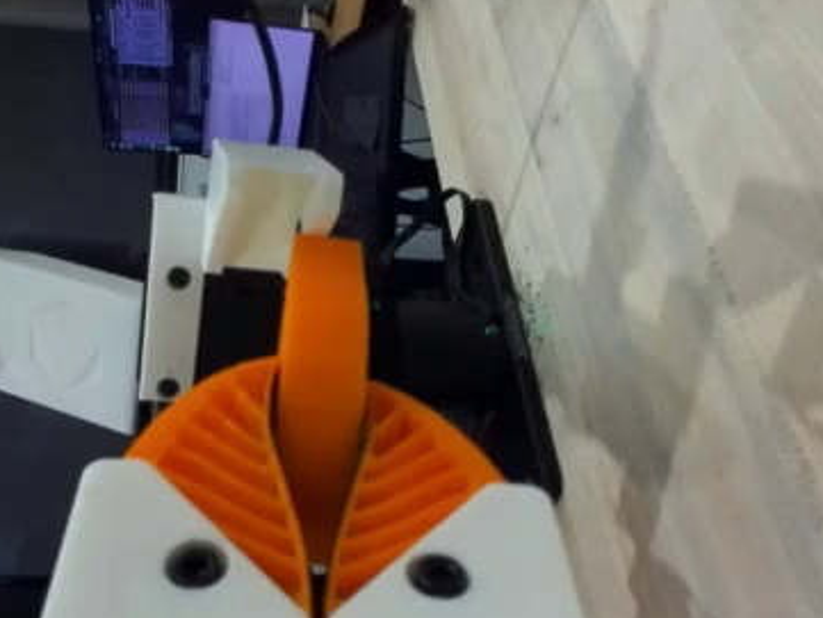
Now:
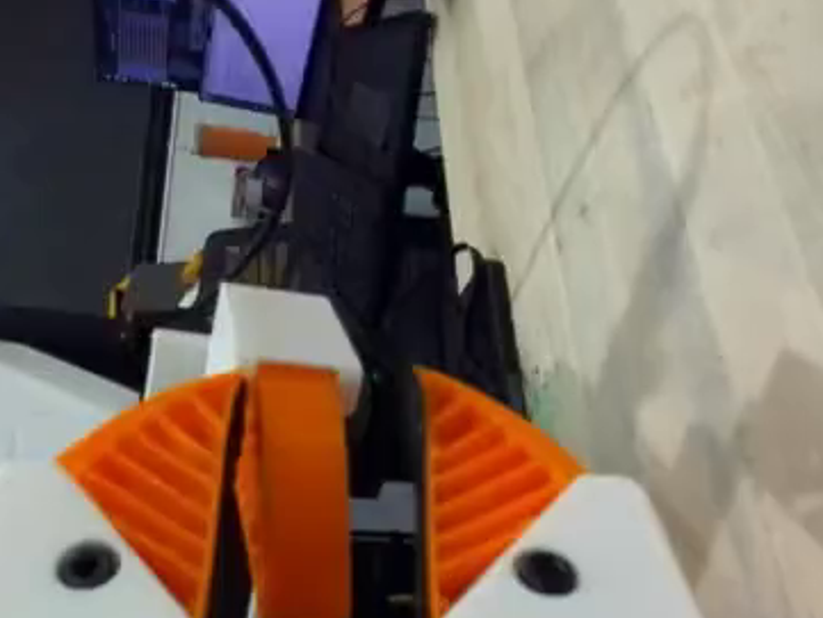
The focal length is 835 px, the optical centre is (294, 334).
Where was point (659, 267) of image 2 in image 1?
[626, 139]
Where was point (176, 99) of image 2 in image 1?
[180, 163]
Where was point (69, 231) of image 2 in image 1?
hidden
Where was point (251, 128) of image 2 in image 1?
hidden
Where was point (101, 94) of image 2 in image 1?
[108, 167]
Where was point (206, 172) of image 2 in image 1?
hidden
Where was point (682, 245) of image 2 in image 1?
[644, 111]
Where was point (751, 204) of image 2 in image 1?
[697, 48]
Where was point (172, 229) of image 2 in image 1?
hidden
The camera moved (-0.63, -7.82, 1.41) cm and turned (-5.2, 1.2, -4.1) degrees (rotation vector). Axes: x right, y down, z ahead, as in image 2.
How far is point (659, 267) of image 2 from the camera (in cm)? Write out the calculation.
In image 1: (626, 139)
Lens distortion: small
Corrected for the turn = (626, 139) rotated by (5.2, -1.2, 4.1) degrees = (630, 84)
Parallax in y = 84 − 267 = -183 px
Pixels from centre = 84 − 334 = -250 px
Depth = (focal length × move down − pixels from centre × move ahead) ÷ parallax = (835 × (-7.82) − (-250) × 1.41) ÷ (-183) = (-6529.7 − (-352.5)) ÷ (-183) = -6177.2 ÷ (-183) = 33.8 cm
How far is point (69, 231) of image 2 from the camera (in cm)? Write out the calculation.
In image 1: hidden, so can't triangulate
Depth by eye ≈ 244.8 cm
